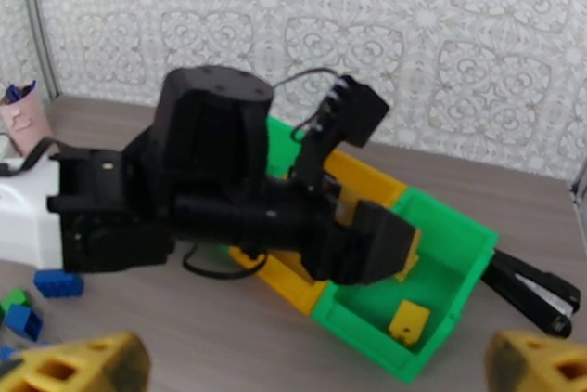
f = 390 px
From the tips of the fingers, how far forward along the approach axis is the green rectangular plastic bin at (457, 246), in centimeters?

27.8 centimeters

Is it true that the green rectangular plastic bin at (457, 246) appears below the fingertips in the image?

No

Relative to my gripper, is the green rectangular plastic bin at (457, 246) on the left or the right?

Right

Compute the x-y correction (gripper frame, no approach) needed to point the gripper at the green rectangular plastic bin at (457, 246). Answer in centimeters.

Right 15.7 centimeters, then down 18.9 centimeters

